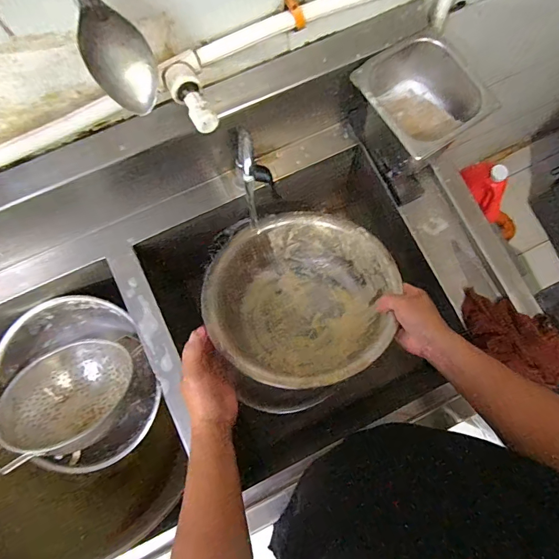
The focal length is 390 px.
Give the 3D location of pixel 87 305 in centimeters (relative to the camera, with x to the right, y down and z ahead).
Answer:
(-37.2, 5.3, 78.7)

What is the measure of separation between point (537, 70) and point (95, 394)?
5.733ft

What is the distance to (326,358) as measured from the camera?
0.651 metres

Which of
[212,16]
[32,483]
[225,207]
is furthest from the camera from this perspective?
[32,483]

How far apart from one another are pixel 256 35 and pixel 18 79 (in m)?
0.289

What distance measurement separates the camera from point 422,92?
664mm

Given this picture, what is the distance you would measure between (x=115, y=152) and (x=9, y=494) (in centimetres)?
73.1

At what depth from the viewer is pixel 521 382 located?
458 mm

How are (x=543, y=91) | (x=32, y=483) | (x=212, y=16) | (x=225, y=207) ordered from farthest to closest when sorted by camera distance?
(x=543, y=91) > (x=32, y=483) > (x=225, y=207) > (x=212, y=16)

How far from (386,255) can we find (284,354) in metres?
0.240

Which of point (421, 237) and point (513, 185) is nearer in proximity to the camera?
point (421, 237)

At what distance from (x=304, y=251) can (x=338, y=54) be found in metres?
0.316

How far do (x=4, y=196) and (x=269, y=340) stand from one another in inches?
17.49

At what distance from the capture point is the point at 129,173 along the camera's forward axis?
2.283 feet

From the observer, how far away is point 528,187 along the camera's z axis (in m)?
1.451

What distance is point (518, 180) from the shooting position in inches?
58.62

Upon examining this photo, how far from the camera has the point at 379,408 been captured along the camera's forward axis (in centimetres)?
71.9

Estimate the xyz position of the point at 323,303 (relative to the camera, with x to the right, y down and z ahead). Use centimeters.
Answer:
(8.3, 4.6, 70.7)

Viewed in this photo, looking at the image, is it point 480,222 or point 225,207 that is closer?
point 480,222

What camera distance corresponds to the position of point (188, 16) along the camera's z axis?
1.591 feet

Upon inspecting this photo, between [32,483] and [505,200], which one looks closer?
[32,483]

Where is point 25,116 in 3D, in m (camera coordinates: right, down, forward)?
(-0.307, -0.198, 0.509)

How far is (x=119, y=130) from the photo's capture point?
0.584 meters
